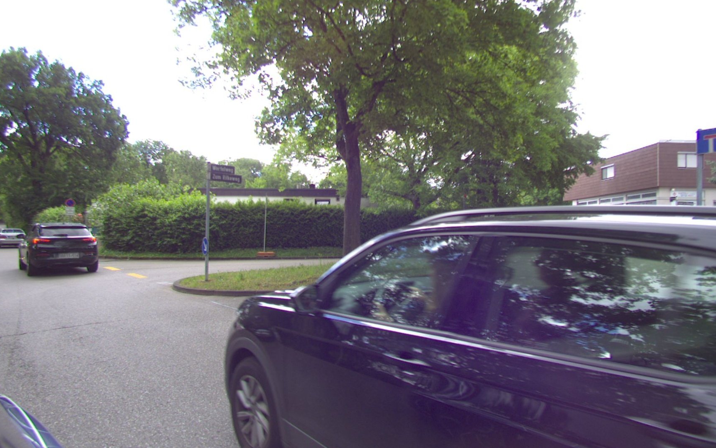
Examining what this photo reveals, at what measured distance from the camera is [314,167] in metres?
31.1

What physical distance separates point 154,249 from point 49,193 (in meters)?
30.9

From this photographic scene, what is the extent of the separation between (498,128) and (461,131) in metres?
2.11

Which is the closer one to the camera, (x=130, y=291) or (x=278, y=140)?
(x=130, y=291)

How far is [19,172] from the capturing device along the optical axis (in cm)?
4337

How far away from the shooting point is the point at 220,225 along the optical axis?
67.7 ft

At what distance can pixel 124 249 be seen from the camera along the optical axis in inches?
821

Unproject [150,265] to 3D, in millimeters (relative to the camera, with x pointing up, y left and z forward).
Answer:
(-1606, 8134, 16607)

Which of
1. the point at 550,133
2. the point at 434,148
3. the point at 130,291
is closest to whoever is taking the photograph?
the point at 130,291

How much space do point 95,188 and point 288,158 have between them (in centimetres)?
2467

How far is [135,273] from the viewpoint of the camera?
13844 millimetres

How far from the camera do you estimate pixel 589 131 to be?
29339mm

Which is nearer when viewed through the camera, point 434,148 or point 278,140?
point 278,140

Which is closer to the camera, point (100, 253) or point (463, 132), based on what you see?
point (100, 253)

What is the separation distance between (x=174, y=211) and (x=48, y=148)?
43.8m

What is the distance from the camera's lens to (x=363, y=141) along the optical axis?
1291 centimetres

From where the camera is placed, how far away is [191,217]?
2016cm

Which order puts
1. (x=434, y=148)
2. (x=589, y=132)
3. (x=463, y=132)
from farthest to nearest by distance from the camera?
(x=589, y=132), (x=434, y=148), (x=463, y=132)

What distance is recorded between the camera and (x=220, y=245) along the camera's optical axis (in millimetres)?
20763

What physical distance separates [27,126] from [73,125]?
746cm

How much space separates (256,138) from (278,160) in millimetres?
12134

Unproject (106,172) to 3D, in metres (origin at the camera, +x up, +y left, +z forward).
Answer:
(5.71, 28.49, 47.84)

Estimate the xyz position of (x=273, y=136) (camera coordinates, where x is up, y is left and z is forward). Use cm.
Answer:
(336, 333, 1662)
